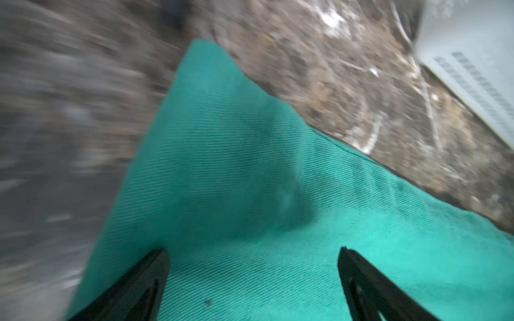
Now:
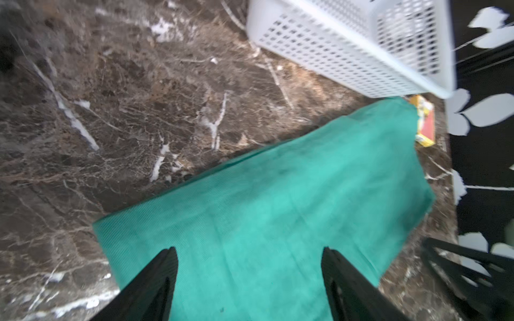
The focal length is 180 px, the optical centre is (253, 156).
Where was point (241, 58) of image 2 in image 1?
[400, 75]
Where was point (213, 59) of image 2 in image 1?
[373, 70]
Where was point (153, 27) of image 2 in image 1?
[323, 15]
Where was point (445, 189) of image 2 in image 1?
out of view
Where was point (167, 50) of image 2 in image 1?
[332, 47]
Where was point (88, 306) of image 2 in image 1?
out of view
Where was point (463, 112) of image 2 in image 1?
out of view
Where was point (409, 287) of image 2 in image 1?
out of view
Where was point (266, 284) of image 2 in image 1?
out of view
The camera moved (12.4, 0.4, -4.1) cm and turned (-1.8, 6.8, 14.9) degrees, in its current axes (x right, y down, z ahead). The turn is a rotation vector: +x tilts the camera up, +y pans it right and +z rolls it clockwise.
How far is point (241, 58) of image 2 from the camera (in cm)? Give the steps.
Match in image 1: (400, 75)
Lens distortion: small, but non-square pixels can throw off triangulation
Depth ≈ 24.8 cm
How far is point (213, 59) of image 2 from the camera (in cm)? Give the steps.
Match in image 1: (373, 70)
Lens distortion: small, but non-square pixels can throw off triangulation
Depth ≈ 22.9 cm
